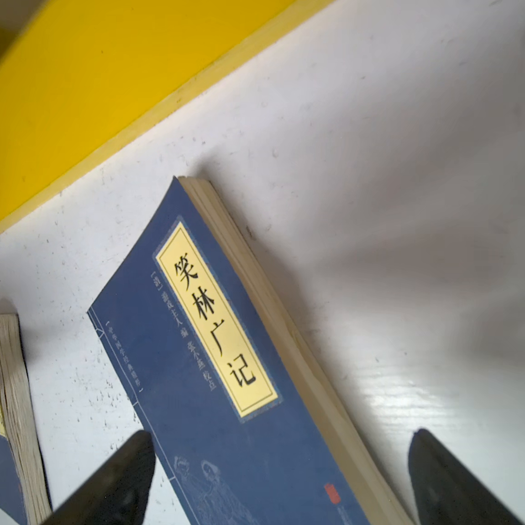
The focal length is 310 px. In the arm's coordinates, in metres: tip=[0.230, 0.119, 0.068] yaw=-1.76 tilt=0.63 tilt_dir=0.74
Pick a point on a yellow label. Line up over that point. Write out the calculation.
Yellow label: pixel (239, 368)
Going straight down, the gripper lands at: (341, 371)
Error right in the image ≈ -0.045 m
Error up in the image ≈ 0.000 m
Image right, in the arm's axes = (cos(yaw), sin(yaw)) = (cos(-1.76), sin(-1.76)) = (-0.188, -0.982)
Image up, in the arm's axes = (-sin(yaw), cos(yaw)) = (0.982, -0.188)
Move = error right × image right + error up × image up = -0.045 × (-0.188, -0.982) + 0.000 × (0.982, -0.188) = (0.008, 0.044) m
Target = tip + move = (0.230, 0.119) + (0.008, 0.044) = (0.238, 0.163) m
Distance to move = √(0.008² + 0.044²) = 0.045 m
Lined up before the move (within 0.02 m)? 0.045 ≥ 0.02, so no
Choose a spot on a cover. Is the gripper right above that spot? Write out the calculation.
Cover: pixel (254, 474)
Going straight down, the gripper lands at: (341, 371)
Error right in the image ≈ -0.039 m
Error up in the image ≈ -0.053 m
Image right, in the arm's axes = (cos(yaw), sin(yaw)) = (cos(-1.76), sin(-1.76)) = (-0.188, -0.982)
Image up, in the arm's axes = (-sin(yaw), cos(yaw)) = (0.982, -0.188)
Move = error right × image right + error up × image up = -0.039 × (-0.188, -0.982) + (-0.053) × (0.982, -0.188) = (-0.045, 0.048) m
Target = tip + move = (0.230, 0.119) + (-0.045, 0.048) = (0.185, 0.167) m
Distance to move = √((-0.045)² + 0.048²) = 0.066 m
Lined up (within 0.02 m)? 0.066 ≥ 0.02, so no
